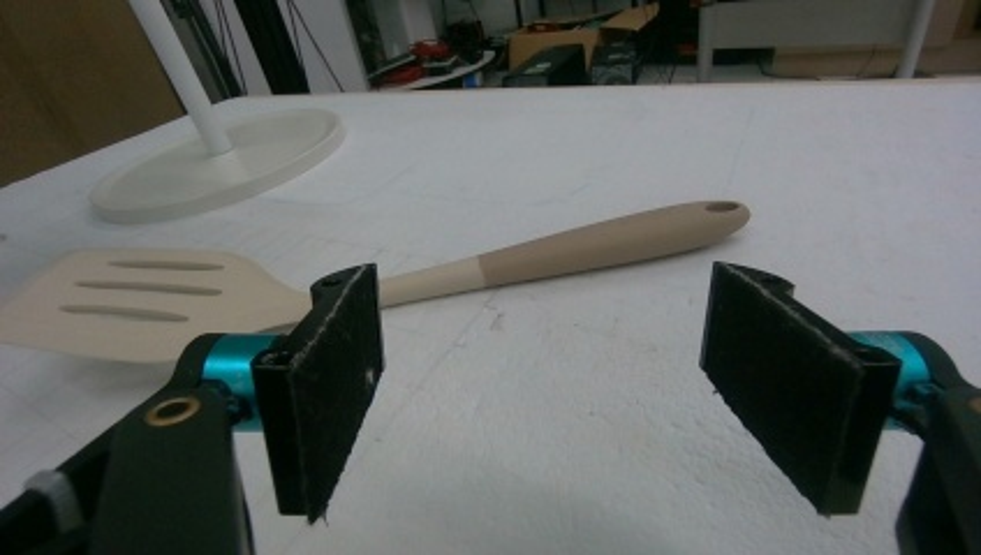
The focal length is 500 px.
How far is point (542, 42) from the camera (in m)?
2.48
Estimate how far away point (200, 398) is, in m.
0.07
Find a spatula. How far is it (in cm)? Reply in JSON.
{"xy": [116, 306], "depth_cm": 19.9}
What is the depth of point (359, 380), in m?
0.09
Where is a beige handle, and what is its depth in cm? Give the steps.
Location: (662, 232)
Edge pixels: (560, 235), (568, 273)
Apparent size = √((568 − 560)² + (273 − 235)²) = 39 px
Actual size ≈ 1.7 cm
Depth = focal length × actual size ÷ apparent size = 500 × 1.7 ÷ 39 = 21.8 cm
